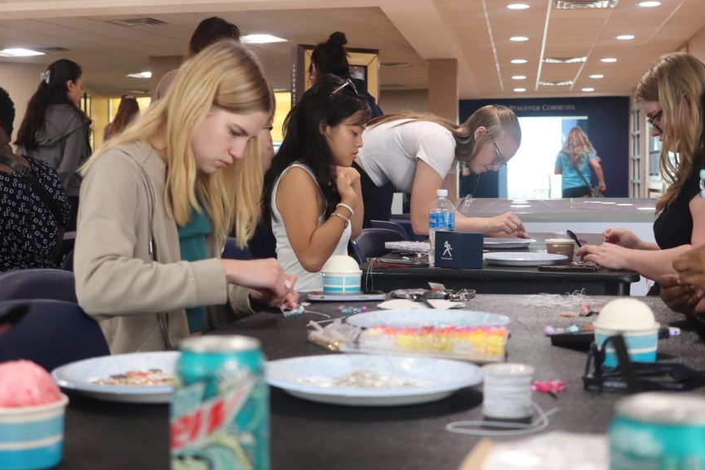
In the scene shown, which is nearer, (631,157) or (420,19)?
(420,19)

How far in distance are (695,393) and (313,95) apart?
229 centimetres

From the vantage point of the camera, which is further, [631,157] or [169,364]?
[631,157]

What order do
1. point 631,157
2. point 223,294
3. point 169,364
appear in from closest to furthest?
point 169,364
point 223,294
point 631,157

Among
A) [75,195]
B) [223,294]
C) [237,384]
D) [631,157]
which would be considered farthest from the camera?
[631,157]

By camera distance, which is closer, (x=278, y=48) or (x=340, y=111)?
(x=340, y=111)

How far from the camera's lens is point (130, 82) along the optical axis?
15717mm

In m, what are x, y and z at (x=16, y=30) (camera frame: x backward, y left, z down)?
(-10.64, 3.71, -2.25)

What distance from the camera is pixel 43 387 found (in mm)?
991

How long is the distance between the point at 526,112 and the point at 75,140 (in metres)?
17.9

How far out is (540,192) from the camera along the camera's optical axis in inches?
917

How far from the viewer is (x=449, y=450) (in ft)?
3.39

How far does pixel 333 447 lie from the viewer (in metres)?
1.05

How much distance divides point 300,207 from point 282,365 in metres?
1.86

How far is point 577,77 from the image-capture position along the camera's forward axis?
17453mm

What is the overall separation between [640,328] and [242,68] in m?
1.15

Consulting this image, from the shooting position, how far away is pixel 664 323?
2.00 m

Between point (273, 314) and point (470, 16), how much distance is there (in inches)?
342

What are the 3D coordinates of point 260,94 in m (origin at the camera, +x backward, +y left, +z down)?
(-2.24, 0.21, -0.32)

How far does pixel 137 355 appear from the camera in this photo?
4.63ft

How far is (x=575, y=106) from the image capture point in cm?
2179

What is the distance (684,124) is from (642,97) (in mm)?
289

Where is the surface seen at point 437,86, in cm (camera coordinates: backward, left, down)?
(-1330, -116, -203)
